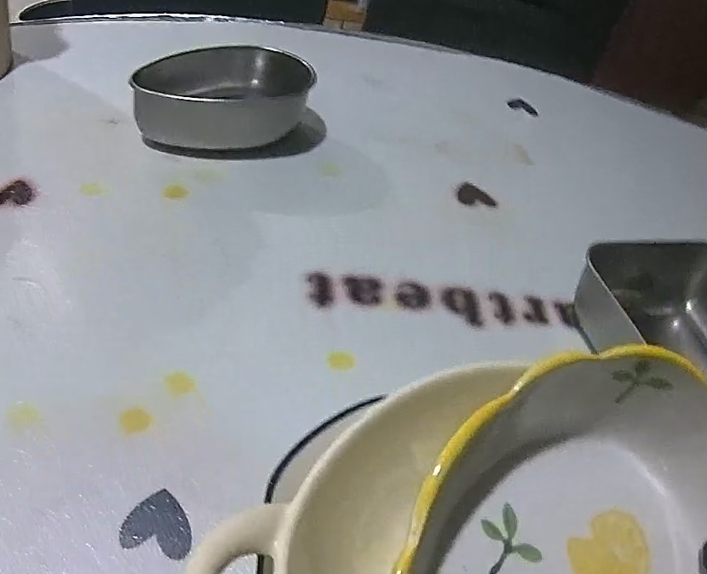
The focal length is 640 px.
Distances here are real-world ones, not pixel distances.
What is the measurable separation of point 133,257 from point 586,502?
0.260 m

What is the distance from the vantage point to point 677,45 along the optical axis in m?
1.887

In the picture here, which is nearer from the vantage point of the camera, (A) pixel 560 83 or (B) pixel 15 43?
(B) pixel 15 43

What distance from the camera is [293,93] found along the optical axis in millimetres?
396

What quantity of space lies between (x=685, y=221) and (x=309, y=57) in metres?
0.352

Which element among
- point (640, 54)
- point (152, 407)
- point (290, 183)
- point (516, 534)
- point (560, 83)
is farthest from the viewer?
point (640, 54)

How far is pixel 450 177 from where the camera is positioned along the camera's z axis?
0.447 meters

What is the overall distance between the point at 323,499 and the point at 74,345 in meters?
0.180

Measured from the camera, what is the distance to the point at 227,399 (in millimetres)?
282

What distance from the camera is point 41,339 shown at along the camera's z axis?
28.7 centimetres

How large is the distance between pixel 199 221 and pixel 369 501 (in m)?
0.234

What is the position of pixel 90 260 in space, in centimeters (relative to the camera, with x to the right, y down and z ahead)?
(-14.2, -2.1, 32.9)

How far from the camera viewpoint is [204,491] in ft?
0.812

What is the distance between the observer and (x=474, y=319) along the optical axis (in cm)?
35.0

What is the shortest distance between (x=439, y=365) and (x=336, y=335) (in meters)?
0.054

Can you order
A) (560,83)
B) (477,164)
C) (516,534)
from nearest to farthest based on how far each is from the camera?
(516,534) → (477,164) → (560,83)

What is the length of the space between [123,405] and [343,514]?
5.63 inches

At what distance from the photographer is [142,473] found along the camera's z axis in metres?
0.248

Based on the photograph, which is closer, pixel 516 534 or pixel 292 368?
pixel 516 534

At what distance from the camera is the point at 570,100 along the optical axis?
0.607 meters

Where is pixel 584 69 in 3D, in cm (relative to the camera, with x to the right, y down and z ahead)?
(37.8, -39.5, 100.8)

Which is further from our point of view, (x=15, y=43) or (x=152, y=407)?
(x=15, y=43)

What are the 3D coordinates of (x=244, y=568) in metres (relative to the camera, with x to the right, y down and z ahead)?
(-0.044, 0.107, 0.227)
